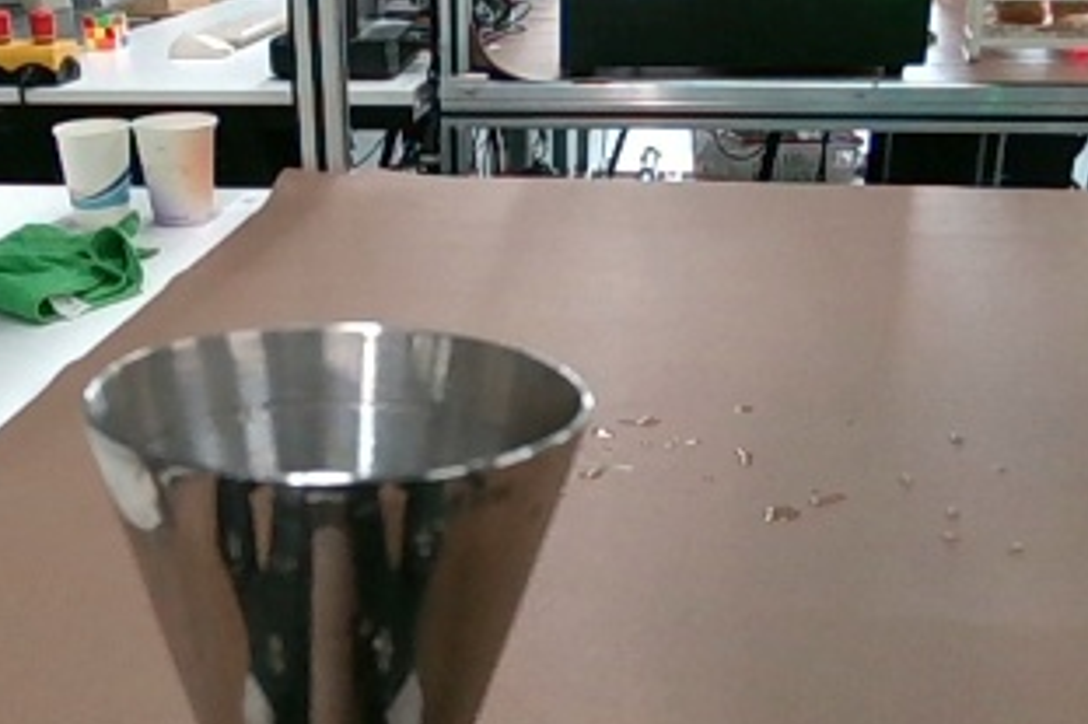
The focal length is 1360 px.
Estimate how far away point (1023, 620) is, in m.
0.539
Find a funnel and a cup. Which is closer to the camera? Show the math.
Funnel: pixel (334, 494), depth ≈ 11.0 cm
Cup: pixel (173, 138), depth ≈ 115.6 cm
Depths: 11.0 < 115.6
Answer: funnel
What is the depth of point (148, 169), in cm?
117.2
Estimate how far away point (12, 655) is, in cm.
53.1
